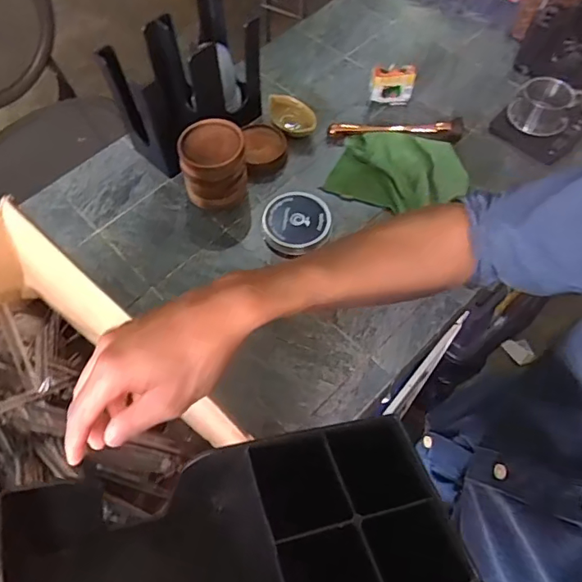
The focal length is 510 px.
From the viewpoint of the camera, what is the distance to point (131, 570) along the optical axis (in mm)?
321

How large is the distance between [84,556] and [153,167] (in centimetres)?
67.3

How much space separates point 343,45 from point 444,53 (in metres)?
0.20

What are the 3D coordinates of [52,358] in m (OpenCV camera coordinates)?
(-0.283, 0.079, 0.591)

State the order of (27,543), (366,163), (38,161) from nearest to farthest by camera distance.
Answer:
1. (27,543)
2. (366,163)
3. (38,161)

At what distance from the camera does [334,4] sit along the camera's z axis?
102.0 centimetres

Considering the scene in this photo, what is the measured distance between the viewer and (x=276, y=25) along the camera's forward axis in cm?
192.4

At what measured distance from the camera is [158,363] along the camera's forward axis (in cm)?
33.7

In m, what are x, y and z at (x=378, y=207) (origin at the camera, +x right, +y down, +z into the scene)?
(0.137, -0.135, 0.818)

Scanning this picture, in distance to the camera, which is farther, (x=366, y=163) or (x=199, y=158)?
(x=366, y=163)

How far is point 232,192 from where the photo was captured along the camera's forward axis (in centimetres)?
78.0

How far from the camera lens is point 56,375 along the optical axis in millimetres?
585

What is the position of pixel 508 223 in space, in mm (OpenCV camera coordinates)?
(169, -54, 411)

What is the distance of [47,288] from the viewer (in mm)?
579

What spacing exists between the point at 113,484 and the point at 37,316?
227 mm

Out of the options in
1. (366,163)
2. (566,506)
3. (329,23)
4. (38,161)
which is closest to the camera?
(566,506)

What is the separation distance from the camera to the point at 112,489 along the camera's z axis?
0.54 m

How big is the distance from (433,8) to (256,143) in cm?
52.7

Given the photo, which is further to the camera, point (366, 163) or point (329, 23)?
point (329, 23)

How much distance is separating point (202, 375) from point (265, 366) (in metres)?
0.35

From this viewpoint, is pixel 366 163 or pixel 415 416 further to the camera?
pixel 415 416

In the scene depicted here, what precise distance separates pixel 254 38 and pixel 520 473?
0.67 meters

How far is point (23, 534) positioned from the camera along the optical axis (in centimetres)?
31.1
